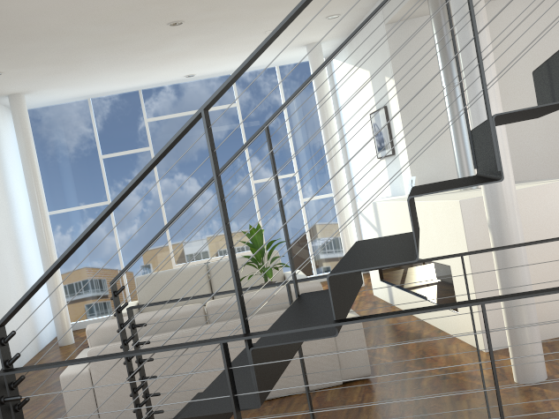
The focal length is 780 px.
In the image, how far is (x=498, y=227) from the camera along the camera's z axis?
3546 millimetres

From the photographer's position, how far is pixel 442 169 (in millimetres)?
6184

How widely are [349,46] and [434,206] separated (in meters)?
3.25

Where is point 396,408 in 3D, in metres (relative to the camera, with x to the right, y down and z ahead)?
(0.53, 0.91, 3.54)

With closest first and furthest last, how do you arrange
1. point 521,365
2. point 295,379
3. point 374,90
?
point 521,365
point 295,379
point 374,90

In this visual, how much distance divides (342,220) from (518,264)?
4112mm

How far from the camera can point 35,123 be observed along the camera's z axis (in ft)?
27.4

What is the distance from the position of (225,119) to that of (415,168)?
293cm

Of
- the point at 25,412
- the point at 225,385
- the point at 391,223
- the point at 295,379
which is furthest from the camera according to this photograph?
the point at 391,223

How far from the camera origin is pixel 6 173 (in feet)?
24.2

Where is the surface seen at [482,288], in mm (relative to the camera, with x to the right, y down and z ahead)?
(1104, 428, 4252)

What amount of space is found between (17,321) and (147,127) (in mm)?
2665

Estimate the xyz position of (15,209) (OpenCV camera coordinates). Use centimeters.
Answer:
(-252, 0, 744)

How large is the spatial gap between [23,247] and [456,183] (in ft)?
19.3

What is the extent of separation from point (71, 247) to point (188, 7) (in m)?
3.47

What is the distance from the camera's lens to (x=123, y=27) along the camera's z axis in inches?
219

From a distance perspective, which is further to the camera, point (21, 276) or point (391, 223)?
point (21, 276)

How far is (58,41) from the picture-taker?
220 inches

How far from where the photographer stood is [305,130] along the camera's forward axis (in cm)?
863

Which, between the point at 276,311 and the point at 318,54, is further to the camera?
the point at 318,54

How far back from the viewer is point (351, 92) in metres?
7.80

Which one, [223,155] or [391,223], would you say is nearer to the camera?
[391,223]

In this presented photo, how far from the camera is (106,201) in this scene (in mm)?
8390
